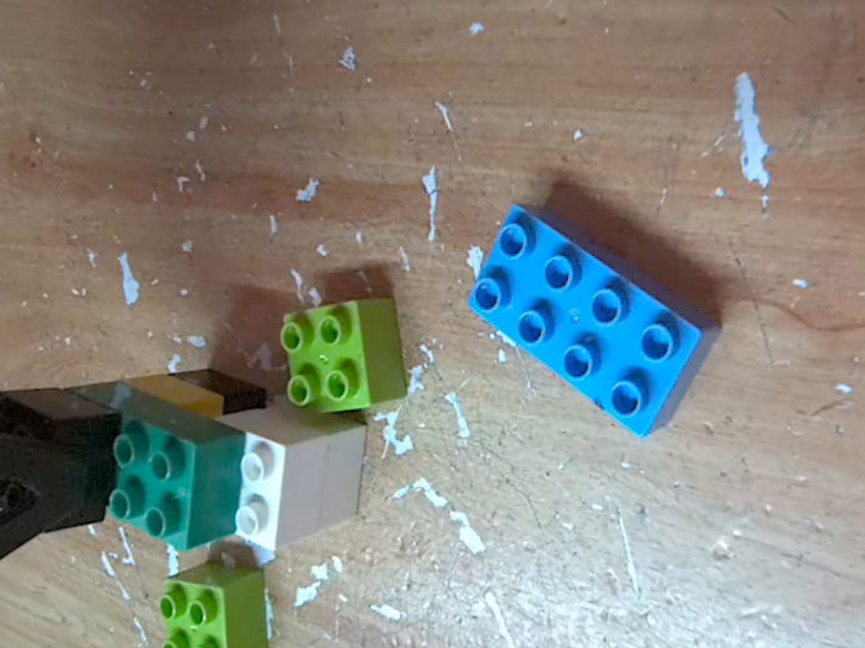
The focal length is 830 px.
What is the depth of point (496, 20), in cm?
25.1
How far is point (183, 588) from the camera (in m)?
0.305
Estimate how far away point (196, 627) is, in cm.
30.3
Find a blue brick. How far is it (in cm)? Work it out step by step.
Position in the image: (556, 300)
Edge pixels: (486, 258), (686, 388)
Apparent size = sqrt((686 - 486)^2 + (388 - 258)^2) = 239 px
Real size: about 6.6 cm
Depth = focal length * real size / apparent size = 830 * 6.6 / 239 = 22.9 cm
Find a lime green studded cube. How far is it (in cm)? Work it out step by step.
Position in the image: (343, 351)
Edge pixels: (289, 366), (400, 347)
Apparent size = sqrt((400 - 289)^2 + (366 - 347)^2) = 113 px
Real size: about 3.7 cm
Depth = focal length * real size / apparent size = 830 * 3.7 / 113 = 27.2 cm
